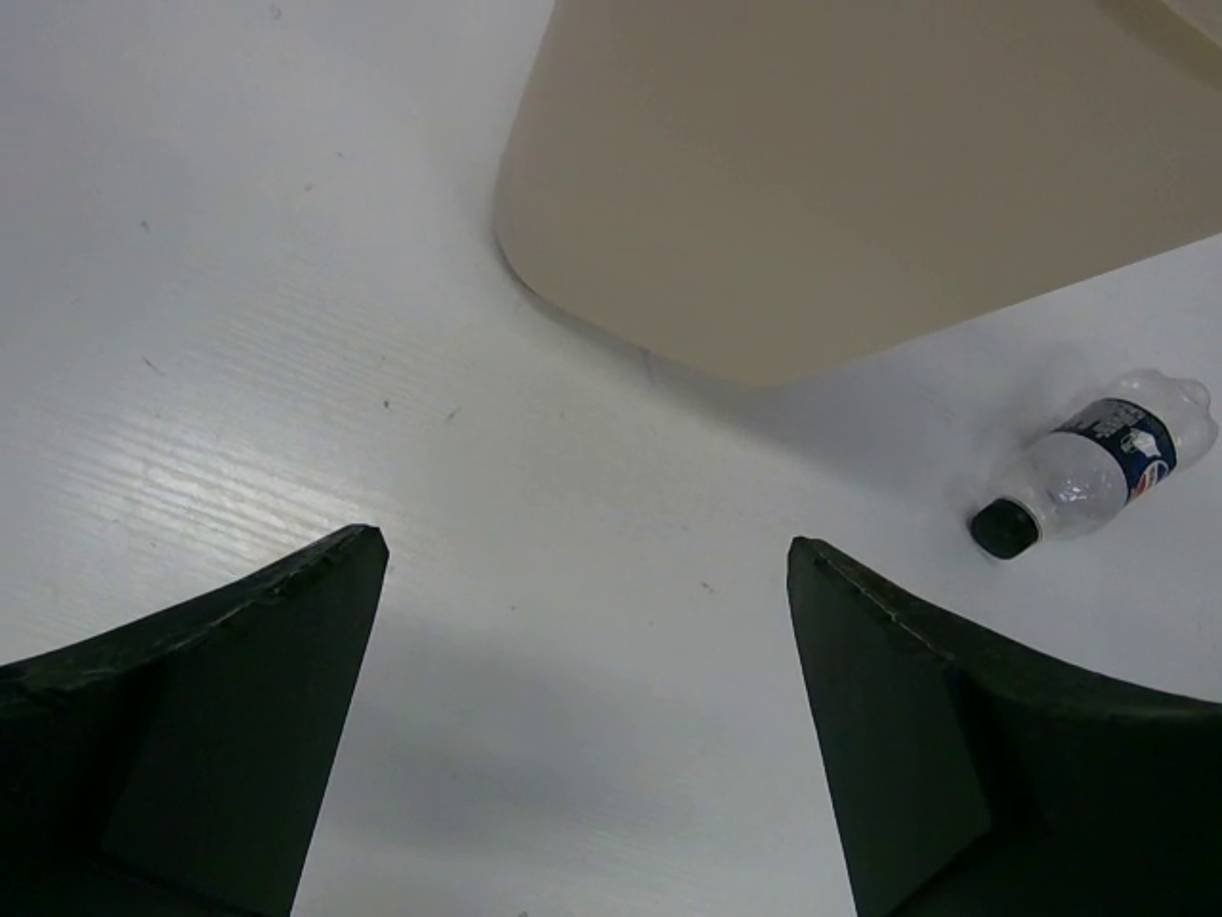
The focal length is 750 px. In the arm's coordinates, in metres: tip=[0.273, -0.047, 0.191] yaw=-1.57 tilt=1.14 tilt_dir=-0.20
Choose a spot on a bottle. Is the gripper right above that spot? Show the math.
Bottle: at (1152, 428)
Going straight down, the gripper lands at: (430, 590)
Gap right in the image ≈ 0.371 m
Gap up in the image ≈ 0.092 m
Image right, in the arm's axes = (cos(yaw), sin(yaw)) = (cos(-1.57), sin(-1.57)) = (0.001, -1.000)
Image up, in the arm's axes = (-sin(yaw), cos(yaw)) = (1.000, 0.001)
Move = gap right * image right + gap up * image up = 0.371 * (0.001, -1.000) + 0.092 * (1.000, 0.001) = (0.092, -0.371) m
Target = tip + move = (0.273, -0.047) + (0.092, -0.371) = (0.365, -0.418) m
Distance to move = sqrt(0.092^2 + (-0.371)^2) = 0.382 m
Lined up (within 0.02 m)? 0.382 >= 0.02, so no
